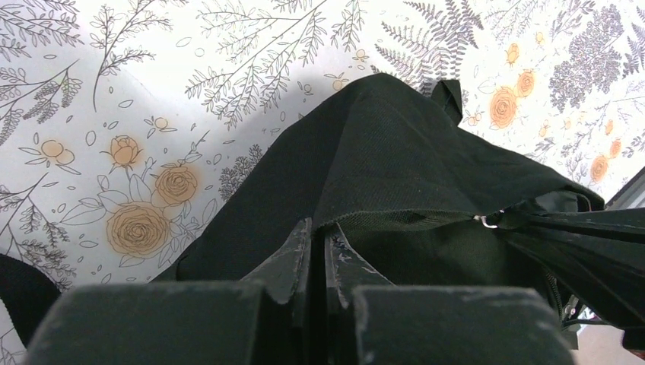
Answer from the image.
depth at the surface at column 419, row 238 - 8.7 in
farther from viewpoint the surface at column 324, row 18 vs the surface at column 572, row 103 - the surface at column 572, row 103
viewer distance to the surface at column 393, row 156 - 6.4 in
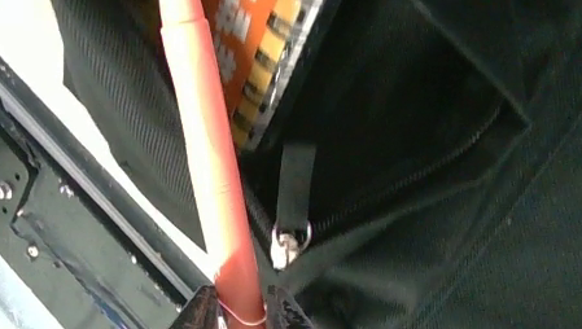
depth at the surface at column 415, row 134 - 7.5 in
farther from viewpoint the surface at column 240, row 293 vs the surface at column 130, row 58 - the surface at column 130, row 58
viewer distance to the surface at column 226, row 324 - 5.3 in
